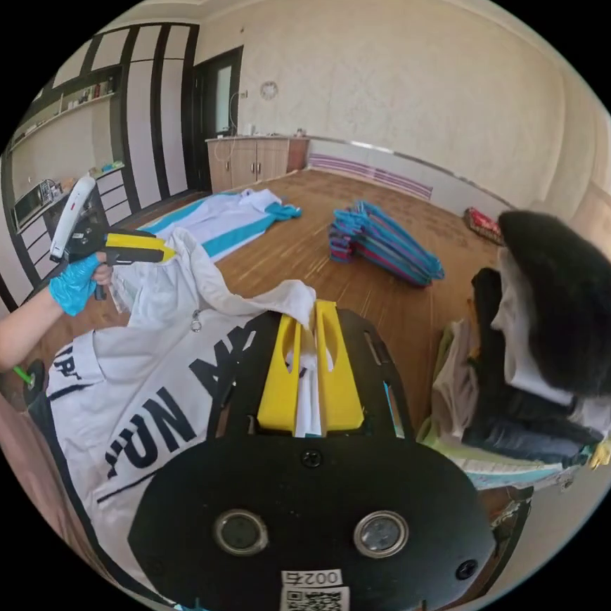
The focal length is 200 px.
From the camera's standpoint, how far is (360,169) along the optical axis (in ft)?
6.749

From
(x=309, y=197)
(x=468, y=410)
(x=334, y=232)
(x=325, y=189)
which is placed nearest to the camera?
(x=468, y=410)

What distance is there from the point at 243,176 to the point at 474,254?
2805mm

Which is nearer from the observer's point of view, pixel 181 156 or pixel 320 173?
pixel 320 173

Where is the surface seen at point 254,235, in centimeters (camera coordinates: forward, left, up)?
(82.8, 22.6, 31.1)

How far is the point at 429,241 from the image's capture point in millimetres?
1056

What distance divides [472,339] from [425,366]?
0.516 feet

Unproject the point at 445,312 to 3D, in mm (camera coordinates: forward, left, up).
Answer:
(623, -520, -27)

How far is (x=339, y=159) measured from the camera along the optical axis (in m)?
2.107

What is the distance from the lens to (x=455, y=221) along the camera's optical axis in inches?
62.98

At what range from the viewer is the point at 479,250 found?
1.151m

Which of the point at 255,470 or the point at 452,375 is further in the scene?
the point at 452,375

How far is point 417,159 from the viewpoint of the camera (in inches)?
67.24

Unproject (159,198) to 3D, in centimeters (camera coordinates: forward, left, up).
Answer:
(285.1, 283.6, 204.1)

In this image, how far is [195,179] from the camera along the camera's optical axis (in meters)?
3.233

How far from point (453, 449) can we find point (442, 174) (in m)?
2.642

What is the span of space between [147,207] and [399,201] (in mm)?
4122

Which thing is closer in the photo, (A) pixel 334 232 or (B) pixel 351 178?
(A) pixel 334 232

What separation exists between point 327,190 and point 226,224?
3.458 feet

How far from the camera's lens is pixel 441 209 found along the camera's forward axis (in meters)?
1.812

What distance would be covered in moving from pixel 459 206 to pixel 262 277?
2557mm

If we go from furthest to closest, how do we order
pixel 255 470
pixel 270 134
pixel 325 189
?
pixel 270 134 → pixel 325 189 → pixel 255 470

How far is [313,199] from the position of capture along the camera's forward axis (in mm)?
1311
